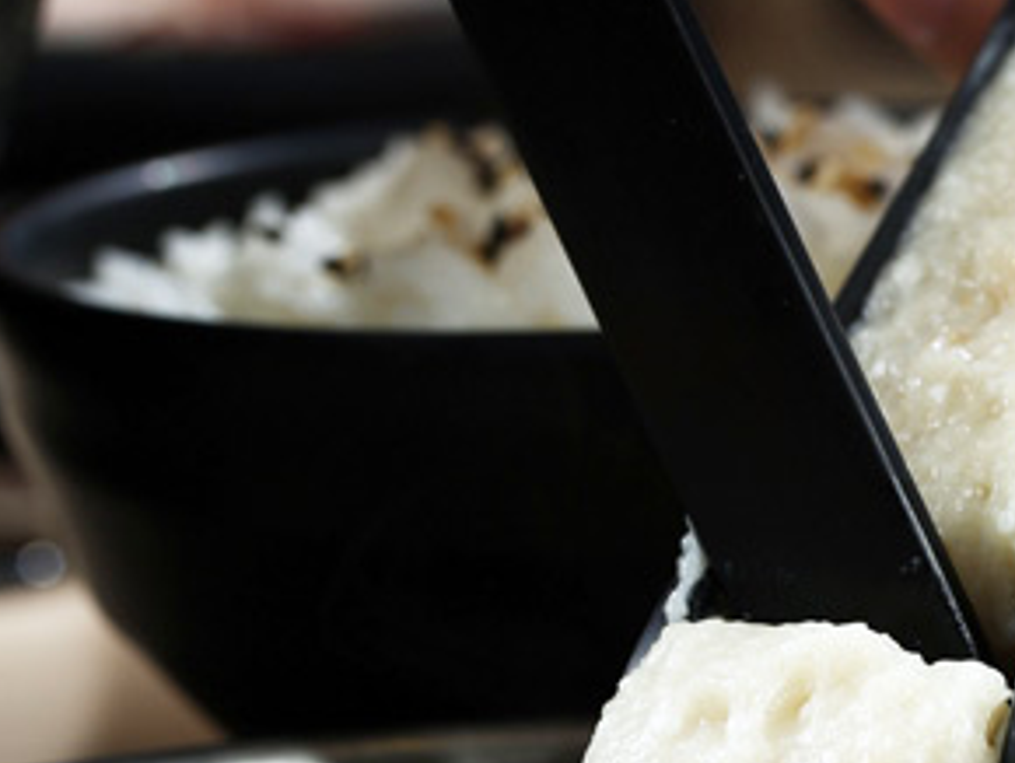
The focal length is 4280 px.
Prompt: How long do you think the white rice is?
Response: About 105 mm, I think.

Prompt: Let me know the depth of the black bowl at pixel [320, 477].
Response: I'd say 491 mm.

